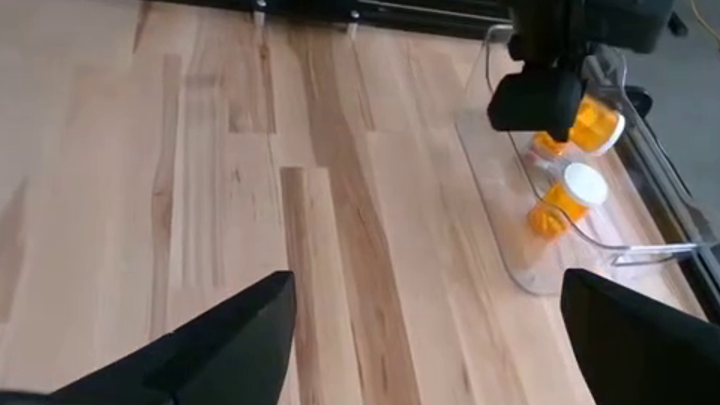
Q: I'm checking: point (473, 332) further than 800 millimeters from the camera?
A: nope
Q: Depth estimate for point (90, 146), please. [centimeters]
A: Estimated at 41.0 centimeters.
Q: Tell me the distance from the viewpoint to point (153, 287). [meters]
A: Looks like 0.356 meters.
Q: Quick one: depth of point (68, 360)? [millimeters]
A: That's 318 millimeters.
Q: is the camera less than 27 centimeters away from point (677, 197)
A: nope
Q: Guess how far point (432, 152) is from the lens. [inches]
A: It's 19.6 inches away.
